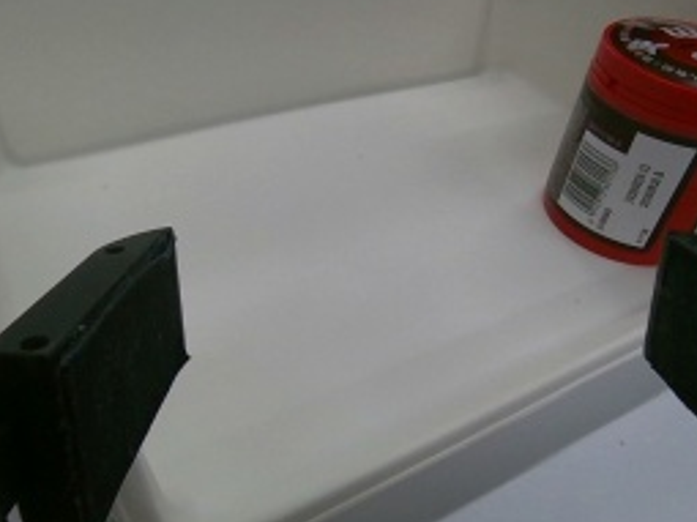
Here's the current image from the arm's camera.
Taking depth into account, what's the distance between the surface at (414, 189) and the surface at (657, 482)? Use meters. 0.142
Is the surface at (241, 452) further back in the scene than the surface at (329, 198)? nope
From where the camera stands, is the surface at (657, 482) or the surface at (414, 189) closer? surface at (657, 482)
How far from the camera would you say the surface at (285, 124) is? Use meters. 0.289
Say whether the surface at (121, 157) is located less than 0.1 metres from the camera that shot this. nope
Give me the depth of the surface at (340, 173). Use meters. 0.263
